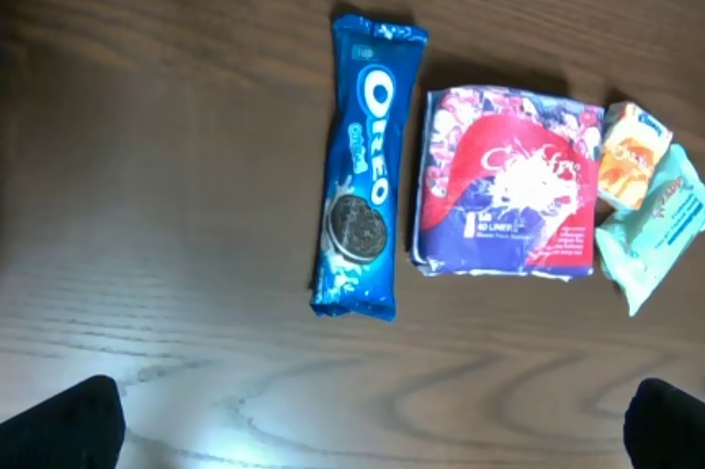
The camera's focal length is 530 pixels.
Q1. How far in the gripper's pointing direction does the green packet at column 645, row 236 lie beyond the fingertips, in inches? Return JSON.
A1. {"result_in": 11.7}

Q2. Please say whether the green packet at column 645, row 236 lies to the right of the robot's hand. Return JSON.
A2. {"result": true}

